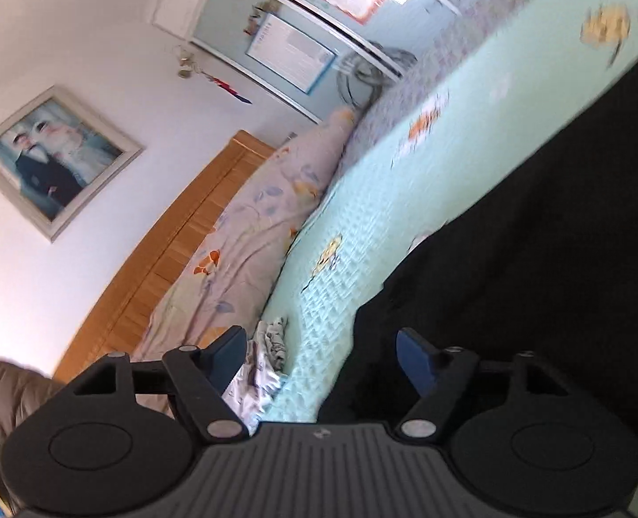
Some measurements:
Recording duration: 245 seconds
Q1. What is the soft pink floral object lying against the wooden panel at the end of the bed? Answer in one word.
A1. Pillow

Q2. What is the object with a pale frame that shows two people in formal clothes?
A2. A framed wedding picture

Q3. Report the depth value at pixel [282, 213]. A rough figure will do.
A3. 108 centimeters

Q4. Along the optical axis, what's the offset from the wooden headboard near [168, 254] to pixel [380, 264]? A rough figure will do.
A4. -101 centimeters

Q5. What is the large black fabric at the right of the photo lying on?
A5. The black fabric is lying on the mint-green quilted bedding.

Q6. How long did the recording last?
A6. The recording lasted 245 seconds.

